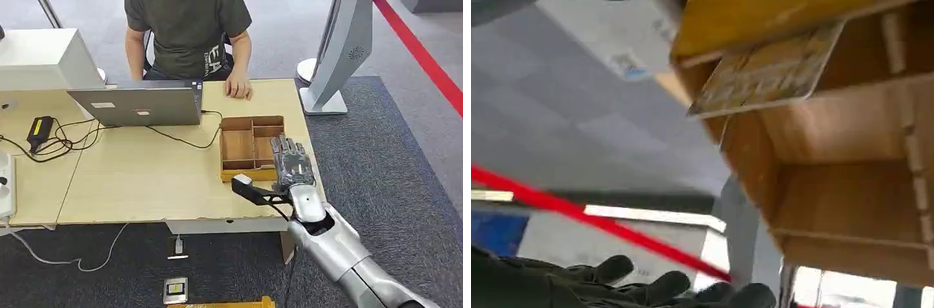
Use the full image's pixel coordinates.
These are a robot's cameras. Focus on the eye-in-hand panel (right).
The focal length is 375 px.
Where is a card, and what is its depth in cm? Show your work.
Pixel: (767, 71)
Opposite edges: (695, 99), (830, 56)
Size in the image = sqrt((830 - 695)^2 + (99 - 56)^2) = 142 px
True size: about 5.3 cm
Distance = focal length * true size / size in the image = 375 * 5.3 / 142 = 14.0 cm
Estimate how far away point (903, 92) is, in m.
0.143
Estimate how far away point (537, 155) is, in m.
3.596
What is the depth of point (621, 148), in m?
2.813
